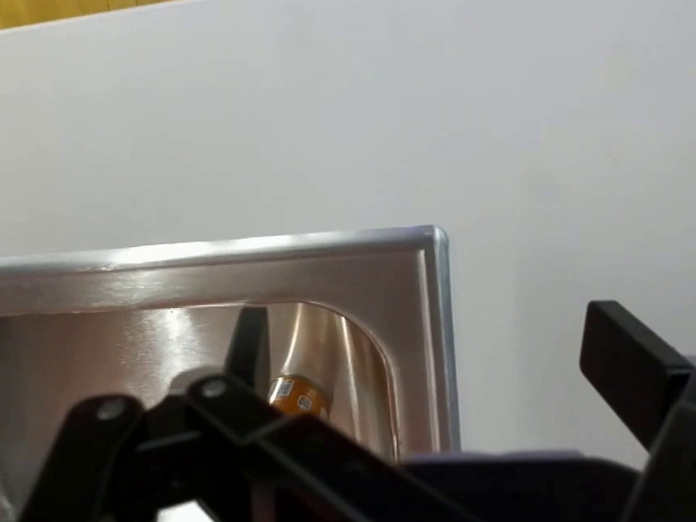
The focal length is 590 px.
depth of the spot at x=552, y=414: 0.29 meters
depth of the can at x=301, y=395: 0.30 meters
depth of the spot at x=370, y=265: 0.28 meters
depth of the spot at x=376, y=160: 0.26 meters
